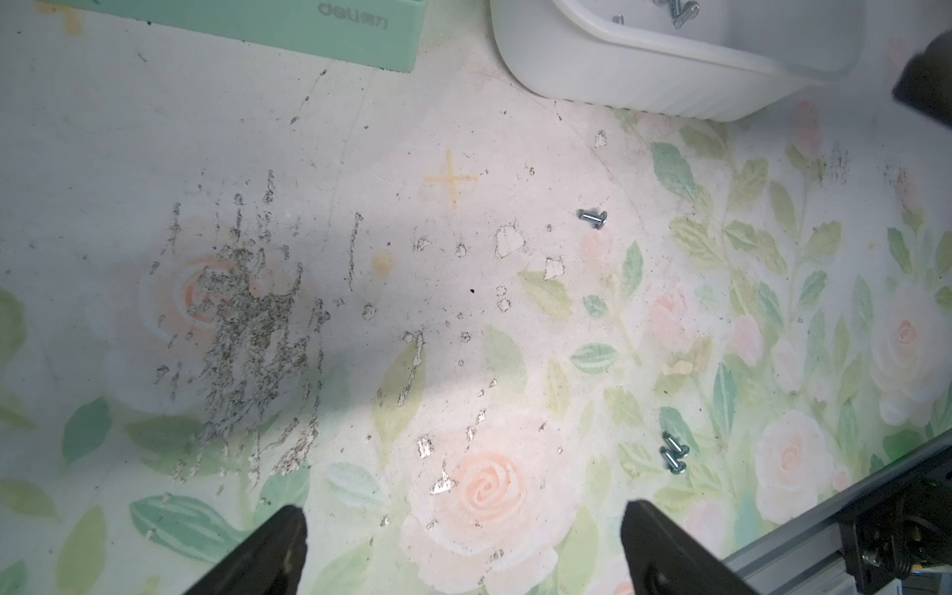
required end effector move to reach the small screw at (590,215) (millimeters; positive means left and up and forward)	-82, +43, +163
